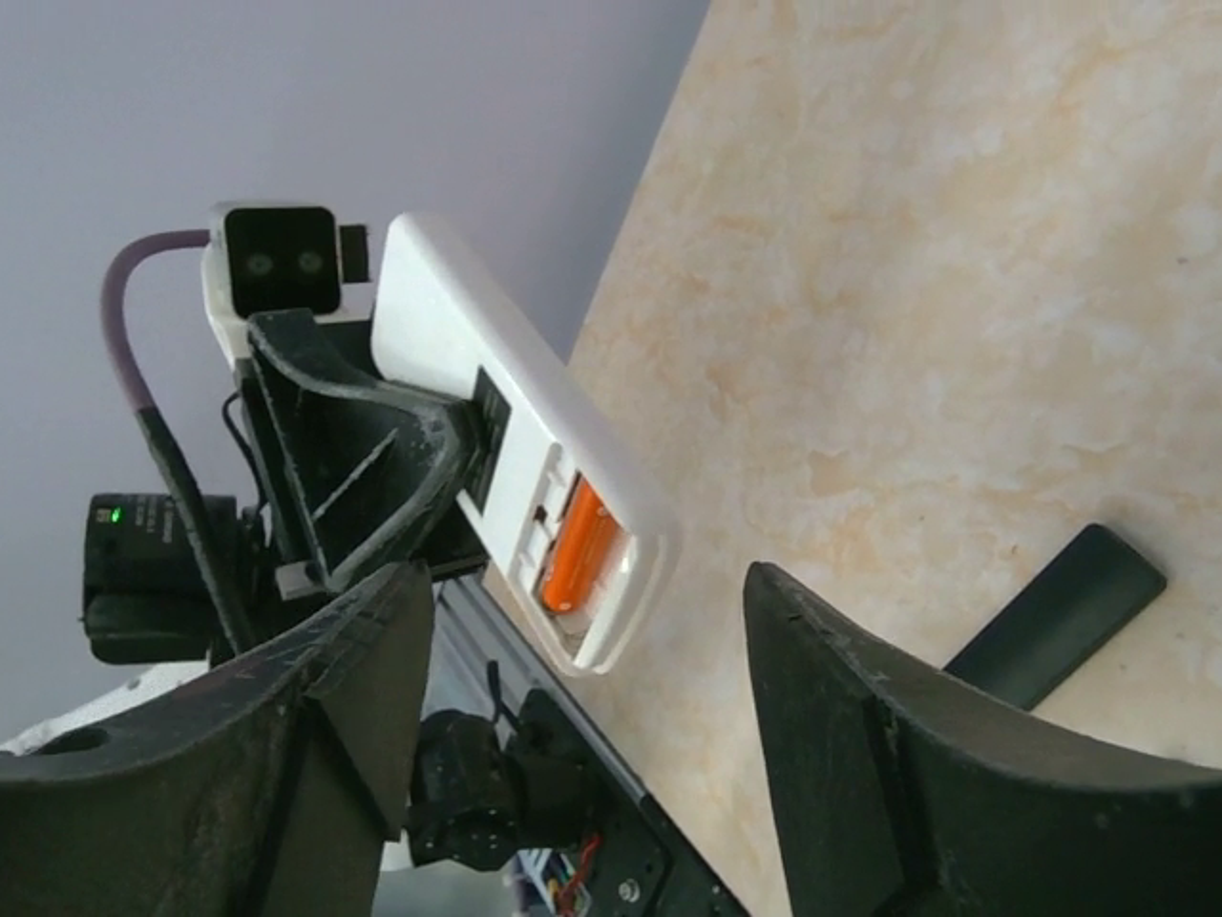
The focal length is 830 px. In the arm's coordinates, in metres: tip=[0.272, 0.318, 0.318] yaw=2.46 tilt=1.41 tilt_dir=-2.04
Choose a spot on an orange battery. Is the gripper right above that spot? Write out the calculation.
Orange battery: pixel (577, 545)
Going straight down, the gripper lands at: (1195, 725)
Error right in the picture ≈ -0.026 m
Error up in the picture ≈ 0.018 m
Picture right, in the arm's axes = (cos(yaw), sin(yaw)) = (cos(2.46), sin(2.46)) = (-0.777, 0.630)
Picture up, in the arm's axes = (-sin(yaw), cos(yaw)) = (-0.630, -0.777)
Move = error right × picture right + error up × picture up = -0.026 × (-0.777, 0.630) + 0.018 × (-0.630, -0.777) = (0.009, -0.030) m
New position = tip + move = (0.272, 0.318) + (0.009, -0.030) = (0.281, 0.288) m
Length of the move = √(0.009² + (-0.030)²) = 0.031 m
Lined up (within 0.02 m)? 0.031 ≥ 0.02, so no
